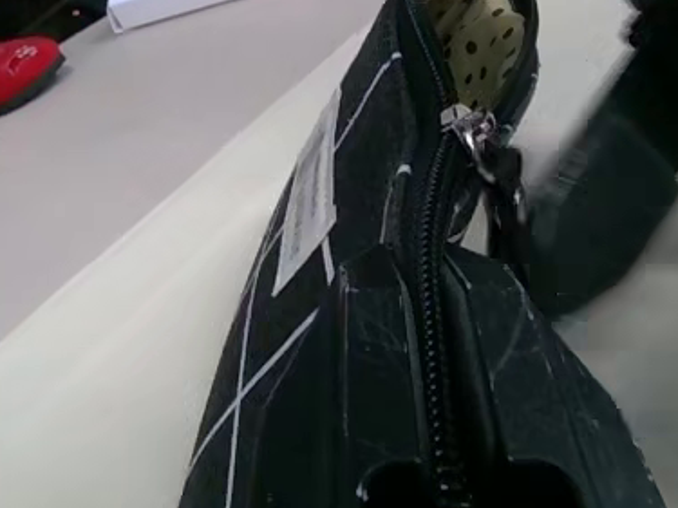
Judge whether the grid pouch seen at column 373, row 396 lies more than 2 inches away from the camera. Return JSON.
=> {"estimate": true}
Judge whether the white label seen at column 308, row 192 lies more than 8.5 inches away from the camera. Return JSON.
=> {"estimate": false}
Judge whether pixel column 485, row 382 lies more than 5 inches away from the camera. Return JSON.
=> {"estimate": false}
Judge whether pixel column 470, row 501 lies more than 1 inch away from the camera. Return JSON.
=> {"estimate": true}
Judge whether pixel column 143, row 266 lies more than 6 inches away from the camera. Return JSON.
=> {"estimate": true}
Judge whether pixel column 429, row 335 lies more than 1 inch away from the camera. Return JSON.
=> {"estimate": true}
